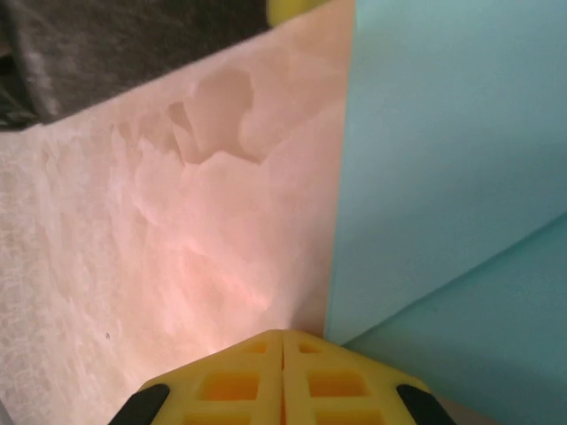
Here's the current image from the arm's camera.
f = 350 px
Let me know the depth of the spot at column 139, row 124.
Its depth is about 13.1 centimeters.
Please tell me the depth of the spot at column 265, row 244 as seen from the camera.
Roughly 9.7 centimeters from the viewpoint.
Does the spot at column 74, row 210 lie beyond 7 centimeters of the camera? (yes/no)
Yes.
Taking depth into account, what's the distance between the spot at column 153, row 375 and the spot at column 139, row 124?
Looks like 10.3 centimeters.
